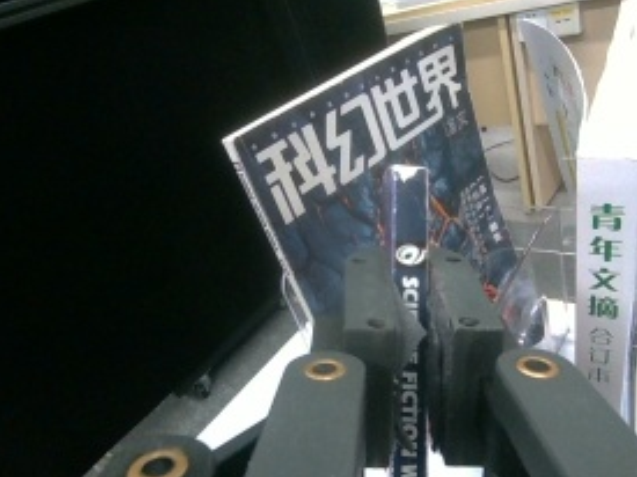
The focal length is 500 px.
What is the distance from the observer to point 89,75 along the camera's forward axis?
1120 mm

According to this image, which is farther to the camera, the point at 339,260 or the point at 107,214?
the point at 107,214

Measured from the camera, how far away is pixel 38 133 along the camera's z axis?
107.2cm

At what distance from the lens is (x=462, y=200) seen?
0.359 meters

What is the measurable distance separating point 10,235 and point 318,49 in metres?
0.878

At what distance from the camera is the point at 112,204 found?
1208 mm

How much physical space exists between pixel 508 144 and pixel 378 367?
2.389 m

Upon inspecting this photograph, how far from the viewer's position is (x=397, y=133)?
312mm

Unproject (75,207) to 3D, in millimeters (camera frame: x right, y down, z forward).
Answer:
(-533, -68, 1148)

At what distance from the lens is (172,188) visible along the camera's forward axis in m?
1.305

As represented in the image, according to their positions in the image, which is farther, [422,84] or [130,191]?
[130,191]

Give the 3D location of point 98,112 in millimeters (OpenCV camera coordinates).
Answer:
(-481, -277, 1149)

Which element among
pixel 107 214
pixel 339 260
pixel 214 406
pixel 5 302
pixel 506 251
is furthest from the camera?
pixel 214 406

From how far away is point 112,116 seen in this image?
46.13 inches

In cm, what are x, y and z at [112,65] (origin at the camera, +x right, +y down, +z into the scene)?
(-45.0, -37.9, 115.0)

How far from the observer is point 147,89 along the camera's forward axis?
1212 mm

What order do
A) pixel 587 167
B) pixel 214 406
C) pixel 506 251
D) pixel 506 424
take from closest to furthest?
pixel 506 424, pixel 587 167, pixel 506 251, pixel 214 406

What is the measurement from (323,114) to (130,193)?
1.055 metres

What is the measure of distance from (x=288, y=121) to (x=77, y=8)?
103.2 centimetres

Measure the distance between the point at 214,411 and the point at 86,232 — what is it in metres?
0.599

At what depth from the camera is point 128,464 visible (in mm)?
58

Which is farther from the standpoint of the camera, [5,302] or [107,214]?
[107,214]

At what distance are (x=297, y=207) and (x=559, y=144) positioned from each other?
16.2 centimetres
